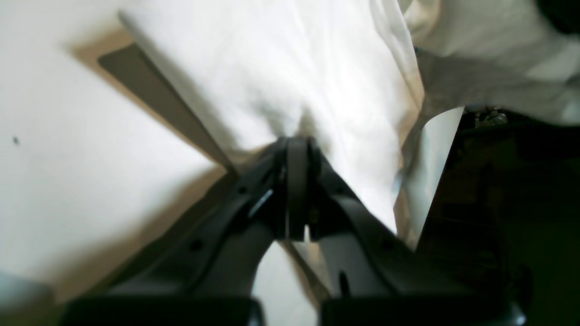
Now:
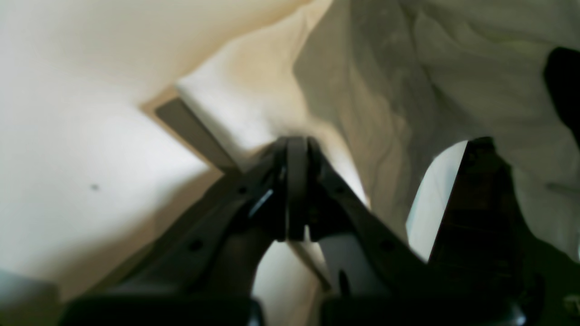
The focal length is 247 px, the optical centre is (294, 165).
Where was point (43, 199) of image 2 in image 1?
out of view
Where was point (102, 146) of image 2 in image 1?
[16, 95]
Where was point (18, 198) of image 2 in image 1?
out of view
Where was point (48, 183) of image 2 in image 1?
out of view
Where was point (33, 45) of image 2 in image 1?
out of view
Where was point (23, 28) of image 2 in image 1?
out of view
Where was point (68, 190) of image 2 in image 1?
out of view
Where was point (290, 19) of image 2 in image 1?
out of view
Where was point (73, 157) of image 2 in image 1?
out of view
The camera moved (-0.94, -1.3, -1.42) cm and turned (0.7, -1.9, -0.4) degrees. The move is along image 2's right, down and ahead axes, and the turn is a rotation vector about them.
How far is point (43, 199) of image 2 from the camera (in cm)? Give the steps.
In image 1: out of view, so can't triangulate
Depth by eye ≈ 7.4 cm
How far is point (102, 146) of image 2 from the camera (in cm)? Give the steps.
In image 1: (16, 95)
Lens distortion: too large to triangulate
Depth by eye ≈ 8.5 cm
